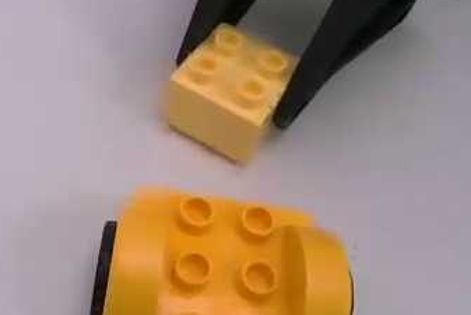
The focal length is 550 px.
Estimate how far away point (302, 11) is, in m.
0.24
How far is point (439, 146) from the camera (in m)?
0.21
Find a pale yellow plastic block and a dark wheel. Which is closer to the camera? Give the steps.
Pale yellow plastic block: pixel (222, 94), depth ~ 17.0 cm
Dark wheel: pixel (108, 237), depth ~ 13.1 cm
Comparison: 13.1 < 17.0
Closer: dark wheel
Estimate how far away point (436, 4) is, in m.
0.26
